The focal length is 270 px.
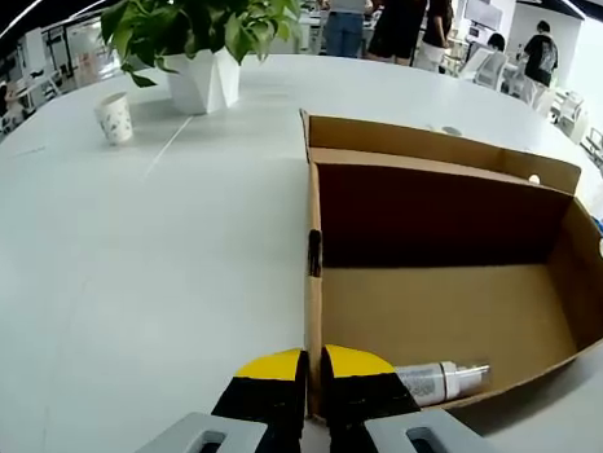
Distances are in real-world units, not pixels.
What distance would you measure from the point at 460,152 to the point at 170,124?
1.628ft

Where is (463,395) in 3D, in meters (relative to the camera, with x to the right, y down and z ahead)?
(0.110, 0.117, 0.136)

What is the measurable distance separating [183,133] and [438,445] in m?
0.496

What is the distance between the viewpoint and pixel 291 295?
22.0cm

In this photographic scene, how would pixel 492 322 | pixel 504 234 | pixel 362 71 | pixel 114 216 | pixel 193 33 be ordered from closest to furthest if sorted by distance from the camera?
1. pixel 492 322
2. pixel 504 234
3. pixel 114 216
4. pixel 193 33
5. pixel 362 71

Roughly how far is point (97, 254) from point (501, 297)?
16.79 inches

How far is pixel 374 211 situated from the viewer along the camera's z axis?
0.204 metres

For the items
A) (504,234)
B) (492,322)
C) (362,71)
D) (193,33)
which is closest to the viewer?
(492,322)

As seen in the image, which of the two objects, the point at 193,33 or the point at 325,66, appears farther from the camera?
the point at 325,66

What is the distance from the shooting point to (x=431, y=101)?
57.5cm

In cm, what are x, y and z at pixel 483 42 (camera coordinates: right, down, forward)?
(251.9, -262.3, 252.8)

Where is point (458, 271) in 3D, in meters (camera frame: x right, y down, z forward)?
(0.147, 0.042, 0.224)

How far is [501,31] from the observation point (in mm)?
2279

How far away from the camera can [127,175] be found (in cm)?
34.4

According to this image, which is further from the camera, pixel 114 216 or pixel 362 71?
pixel 362 71

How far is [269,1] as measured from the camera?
14.49 inches

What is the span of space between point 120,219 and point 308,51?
3409 millimetres

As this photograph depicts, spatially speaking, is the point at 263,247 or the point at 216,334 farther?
the point at 263,247

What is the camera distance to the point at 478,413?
13.4cm

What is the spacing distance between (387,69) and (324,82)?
339 millimetres

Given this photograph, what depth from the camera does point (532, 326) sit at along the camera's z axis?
17.9 cm

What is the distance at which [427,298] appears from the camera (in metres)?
0.208

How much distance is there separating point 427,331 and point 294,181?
0.222 meters
